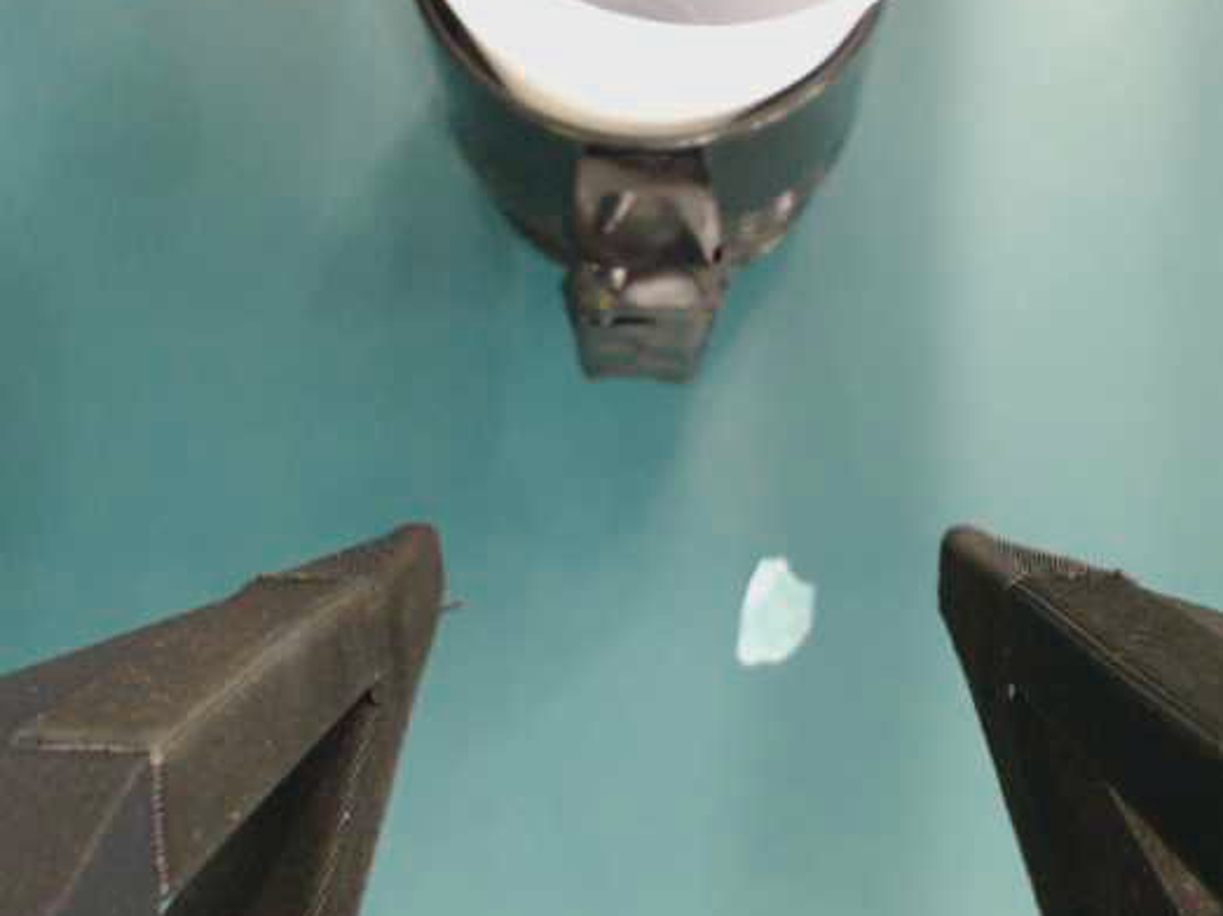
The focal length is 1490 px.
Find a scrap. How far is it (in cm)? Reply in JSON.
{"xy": [774, 610], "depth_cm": 25.9}
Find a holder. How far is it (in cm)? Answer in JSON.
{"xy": [645, 169], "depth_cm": 20.9}
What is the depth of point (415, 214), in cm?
27.1
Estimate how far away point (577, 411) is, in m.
0.265
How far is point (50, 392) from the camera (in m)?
0.261
